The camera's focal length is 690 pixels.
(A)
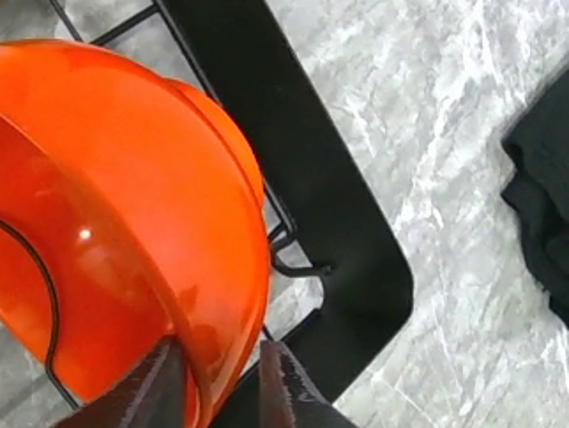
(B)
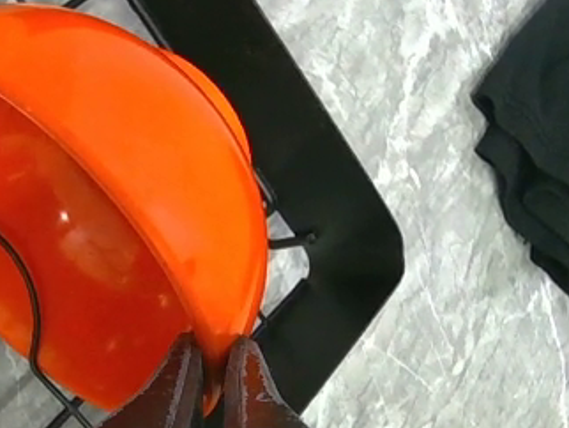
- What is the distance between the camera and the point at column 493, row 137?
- 361 mm
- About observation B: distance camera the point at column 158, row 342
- 187 mm
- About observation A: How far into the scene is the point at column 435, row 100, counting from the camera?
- 345 mm
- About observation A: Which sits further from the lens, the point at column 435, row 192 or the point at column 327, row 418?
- the point at column 435, row 192
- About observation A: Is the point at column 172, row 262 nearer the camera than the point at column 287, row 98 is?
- yes
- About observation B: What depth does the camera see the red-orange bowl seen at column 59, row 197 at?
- 194 mm
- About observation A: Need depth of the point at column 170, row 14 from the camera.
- 239 mm
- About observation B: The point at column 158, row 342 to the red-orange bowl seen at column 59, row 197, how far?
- 50 mm
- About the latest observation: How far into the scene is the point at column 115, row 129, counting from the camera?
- 124 mm
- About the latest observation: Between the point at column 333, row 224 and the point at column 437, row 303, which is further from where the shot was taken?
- the point at column 437, row 303
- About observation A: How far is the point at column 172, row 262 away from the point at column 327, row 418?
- 51 mm
